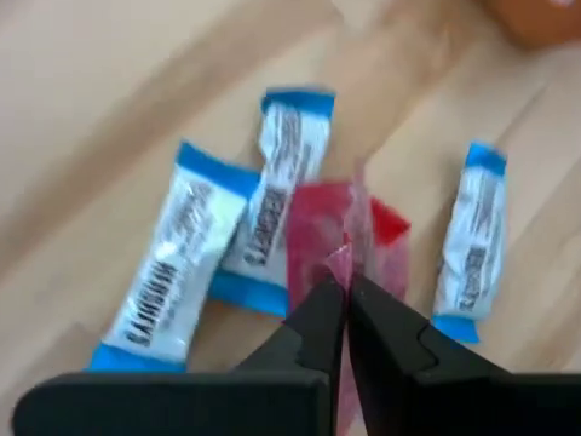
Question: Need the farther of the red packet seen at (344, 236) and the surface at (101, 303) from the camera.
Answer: the surface at (101, 303)

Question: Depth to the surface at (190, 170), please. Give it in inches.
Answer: ~6.0 in

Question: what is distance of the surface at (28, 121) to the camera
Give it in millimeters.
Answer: ~143 mm

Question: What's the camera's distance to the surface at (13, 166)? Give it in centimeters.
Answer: ~14.3 cm

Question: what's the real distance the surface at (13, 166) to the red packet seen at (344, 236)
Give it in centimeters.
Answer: ~12.0 cm

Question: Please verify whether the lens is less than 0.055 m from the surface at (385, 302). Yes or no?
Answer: no

